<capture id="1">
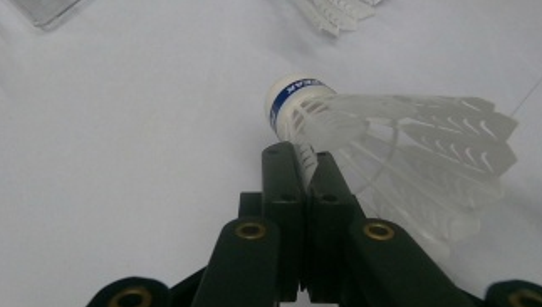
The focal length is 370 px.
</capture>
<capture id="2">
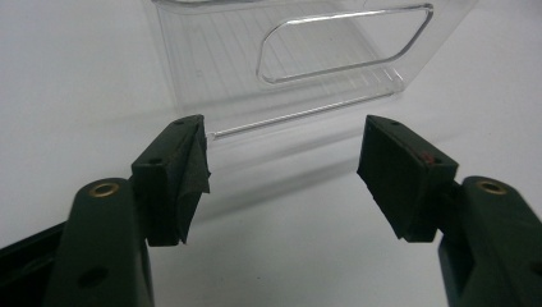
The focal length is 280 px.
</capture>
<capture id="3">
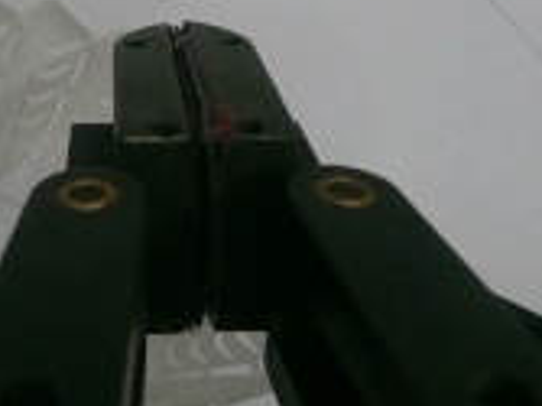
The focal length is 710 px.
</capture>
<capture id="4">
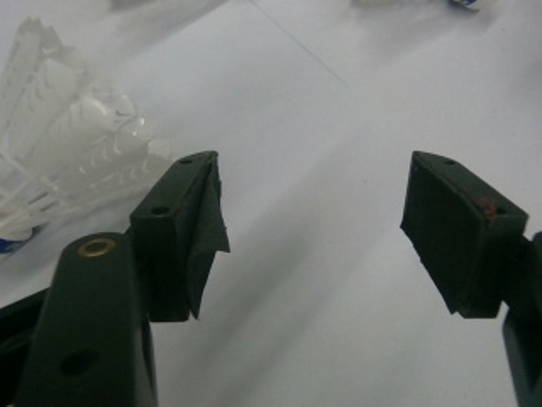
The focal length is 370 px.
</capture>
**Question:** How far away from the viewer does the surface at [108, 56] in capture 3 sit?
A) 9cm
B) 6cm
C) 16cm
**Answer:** C

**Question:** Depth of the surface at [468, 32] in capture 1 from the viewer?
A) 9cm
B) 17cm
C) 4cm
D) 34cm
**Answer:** B

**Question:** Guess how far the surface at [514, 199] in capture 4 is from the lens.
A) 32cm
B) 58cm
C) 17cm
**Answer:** C

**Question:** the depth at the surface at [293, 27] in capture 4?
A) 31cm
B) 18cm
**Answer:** B

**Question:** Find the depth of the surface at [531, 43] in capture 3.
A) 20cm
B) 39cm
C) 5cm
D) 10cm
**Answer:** A

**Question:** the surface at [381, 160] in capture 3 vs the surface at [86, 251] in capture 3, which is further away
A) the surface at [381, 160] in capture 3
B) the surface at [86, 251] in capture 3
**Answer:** A

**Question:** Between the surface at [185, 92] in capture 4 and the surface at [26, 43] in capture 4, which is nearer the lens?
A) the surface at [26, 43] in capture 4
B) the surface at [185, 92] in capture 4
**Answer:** A

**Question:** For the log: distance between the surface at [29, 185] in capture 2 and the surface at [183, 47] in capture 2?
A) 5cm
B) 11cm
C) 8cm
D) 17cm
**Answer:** B

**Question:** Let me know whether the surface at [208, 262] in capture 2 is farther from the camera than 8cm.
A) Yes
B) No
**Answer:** A

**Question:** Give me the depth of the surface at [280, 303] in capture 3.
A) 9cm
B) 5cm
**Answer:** A

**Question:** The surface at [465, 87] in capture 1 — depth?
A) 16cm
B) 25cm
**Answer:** A

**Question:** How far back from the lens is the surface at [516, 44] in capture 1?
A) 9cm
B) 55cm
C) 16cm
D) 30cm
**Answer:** C

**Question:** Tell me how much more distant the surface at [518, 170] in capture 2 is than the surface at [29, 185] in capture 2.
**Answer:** 5cm

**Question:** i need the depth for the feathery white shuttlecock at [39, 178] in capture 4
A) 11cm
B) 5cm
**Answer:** A

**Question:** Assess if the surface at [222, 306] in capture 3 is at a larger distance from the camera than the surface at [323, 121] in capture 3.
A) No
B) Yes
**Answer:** A

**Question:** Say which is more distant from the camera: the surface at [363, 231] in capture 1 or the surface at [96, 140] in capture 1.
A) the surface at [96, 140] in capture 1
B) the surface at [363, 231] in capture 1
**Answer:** A

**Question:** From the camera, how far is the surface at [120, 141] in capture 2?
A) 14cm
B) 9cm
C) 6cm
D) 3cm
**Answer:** A

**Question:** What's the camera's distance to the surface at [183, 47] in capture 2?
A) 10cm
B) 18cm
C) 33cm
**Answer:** B

